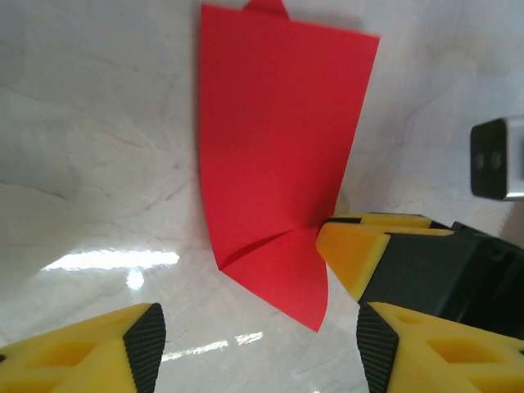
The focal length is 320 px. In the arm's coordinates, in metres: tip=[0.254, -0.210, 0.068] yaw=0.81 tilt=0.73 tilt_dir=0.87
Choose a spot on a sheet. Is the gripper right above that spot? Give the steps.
Sheet: at (274, 139)
Where the gripper would land: (170, 245)
Error right in the image ≈ 0.053 m
Error up in the image ≈ 0.035 m
Image right, in the arm's axes = (cos(yaw), sin(yaw)) = (cos(0.81), sin(0.81)) = (0.689, 0.724)
Image up, in the arm's axes = (-sin(yaw), cos(yaw)) = (-0.724, 0.689)
Move = error right × image right + error up × image up = 0.053 × (0.689, 0.724) + 0.035 × (-0.724, 0.689) = (0.011, 0.062) m
Goal = tip + move = (0.254, -0.210) + (0.011, 0.062) = (0.265, -0.148) m
Distance to move = √(0.011² + 0.062²) = 0.063 m
Lined up (within 0.02 m)? 0.063 ≥ 0.02, so no
